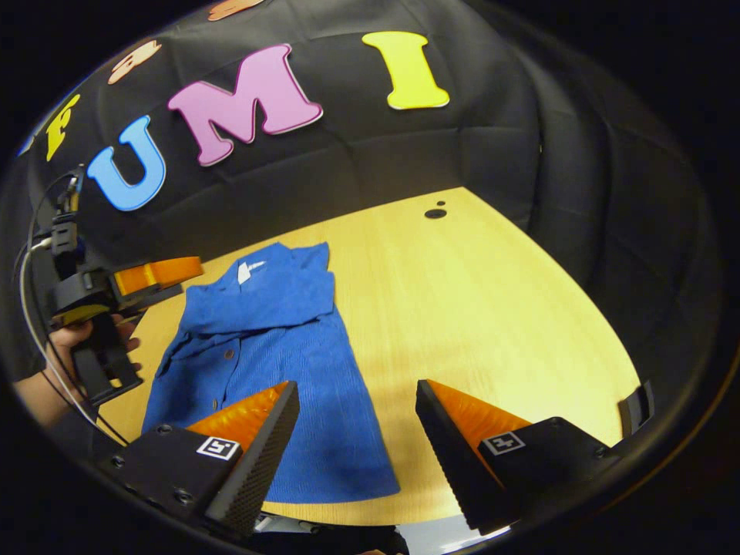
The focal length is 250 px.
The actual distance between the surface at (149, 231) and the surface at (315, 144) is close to 64.6 cm.
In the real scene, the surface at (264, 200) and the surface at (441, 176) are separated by 52.1 cm, point to point.
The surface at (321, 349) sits 32.6 cm from the camera.
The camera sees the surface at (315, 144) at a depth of 52.7 cm.
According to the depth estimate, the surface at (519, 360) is 24.6 cm from the camera.
